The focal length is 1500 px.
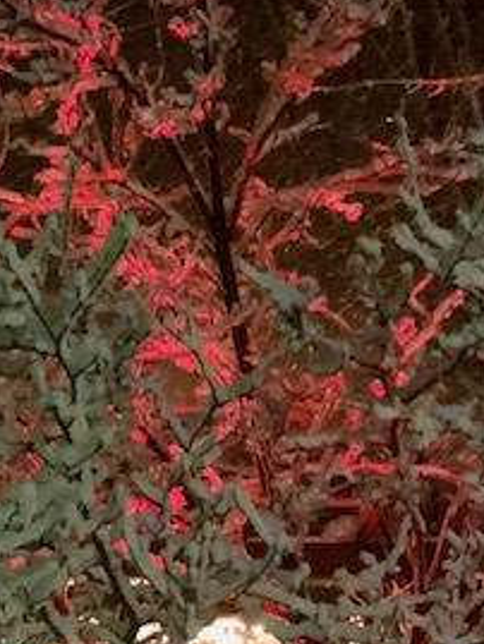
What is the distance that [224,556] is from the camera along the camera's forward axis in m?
4.57

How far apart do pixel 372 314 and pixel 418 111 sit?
194 inches

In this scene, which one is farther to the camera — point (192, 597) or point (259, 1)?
point (259, 1)

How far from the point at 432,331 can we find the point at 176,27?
5.60 feet

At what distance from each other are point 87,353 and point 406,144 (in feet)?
5.80

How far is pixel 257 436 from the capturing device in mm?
6534

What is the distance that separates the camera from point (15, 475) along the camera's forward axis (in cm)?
604

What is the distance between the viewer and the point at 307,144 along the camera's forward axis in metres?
10.6

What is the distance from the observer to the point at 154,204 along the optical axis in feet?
23.4

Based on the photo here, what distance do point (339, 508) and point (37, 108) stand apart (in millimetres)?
2728

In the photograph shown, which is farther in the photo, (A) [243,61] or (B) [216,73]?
(A) [243,61]

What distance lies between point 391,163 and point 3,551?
11.9ft

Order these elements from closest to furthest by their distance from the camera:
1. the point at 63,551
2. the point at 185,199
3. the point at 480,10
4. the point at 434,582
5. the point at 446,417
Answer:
the point at 63,551 → the point at 446,417 → the point at 434,582 → the point at 185,199 → the point at 480,10

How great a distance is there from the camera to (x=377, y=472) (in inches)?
256

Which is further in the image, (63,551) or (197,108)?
(197,108)

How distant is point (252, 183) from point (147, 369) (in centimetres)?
125

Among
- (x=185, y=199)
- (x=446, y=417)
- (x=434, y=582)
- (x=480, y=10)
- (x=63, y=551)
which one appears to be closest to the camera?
(x=63, y=551)

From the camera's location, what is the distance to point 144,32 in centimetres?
932

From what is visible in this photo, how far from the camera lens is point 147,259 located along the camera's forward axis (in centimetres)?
755

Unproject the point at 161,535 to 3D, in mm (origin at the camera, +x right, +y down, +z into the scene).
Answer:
(-249, 662, 4622)

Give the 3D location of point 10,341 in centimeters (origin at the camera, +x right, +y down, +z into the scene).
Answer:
(-67, 6, 434)

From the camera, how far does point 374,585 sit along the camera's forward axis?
17.4ft

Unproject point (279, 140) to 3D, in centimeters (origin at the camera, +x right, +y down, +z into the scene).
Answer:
(17, -83, 704)
